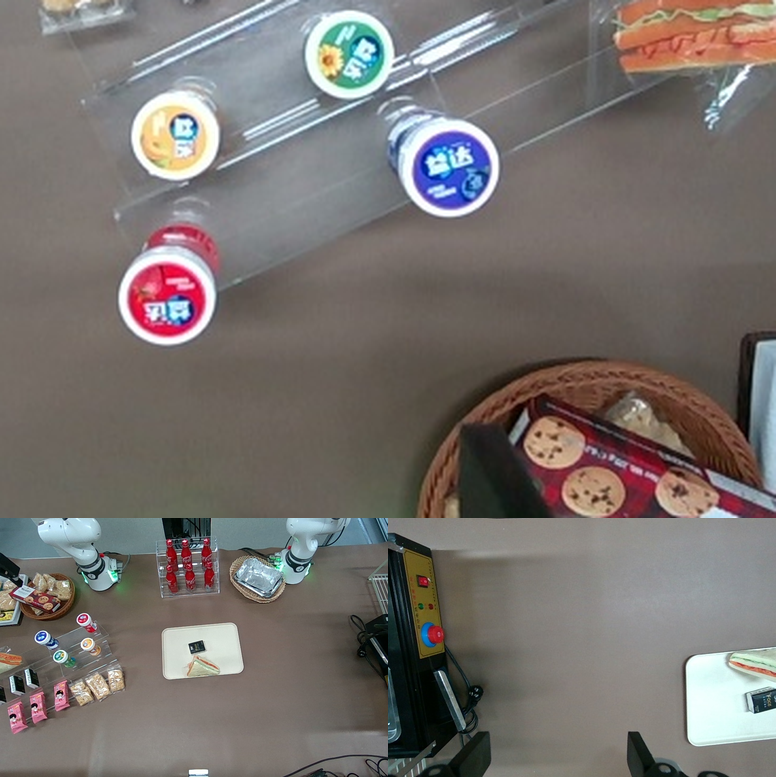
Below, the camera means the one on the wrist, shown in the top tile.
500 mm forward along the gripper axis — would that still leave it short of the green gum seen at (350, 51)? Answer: no
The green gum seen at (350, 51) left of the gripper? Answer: no
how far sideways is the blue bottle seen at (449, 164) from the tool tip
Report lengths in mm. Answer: right by 103 mm
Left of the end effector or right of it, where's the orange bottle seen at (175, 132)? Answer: left
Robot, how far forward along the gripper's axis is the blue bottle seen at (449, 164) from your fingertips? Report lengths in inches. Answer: approximately 12 in
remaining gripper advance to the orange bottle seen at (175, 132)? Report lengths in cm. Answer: approximately 37 cm
